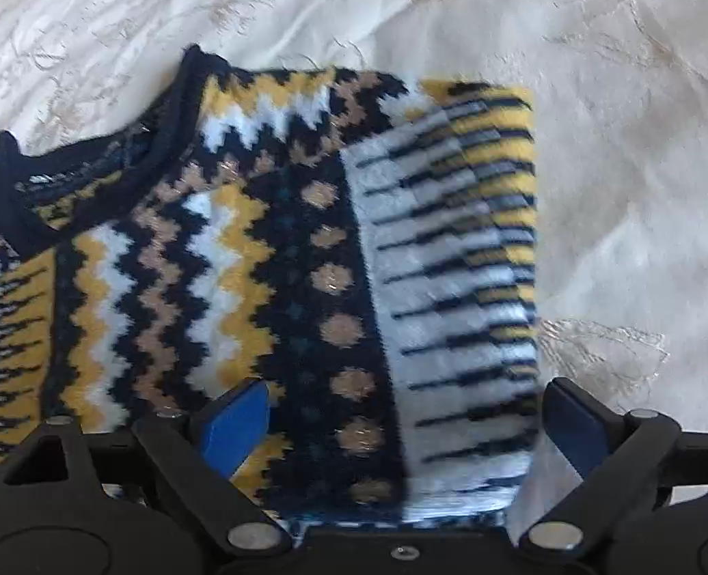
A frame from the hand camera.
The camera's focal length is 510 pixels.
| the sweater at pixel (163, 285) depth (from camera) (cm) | 18.7 |
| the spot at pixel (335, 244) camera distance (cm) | 17.2 |
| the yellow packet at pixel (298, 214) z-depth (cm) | Not visible. |
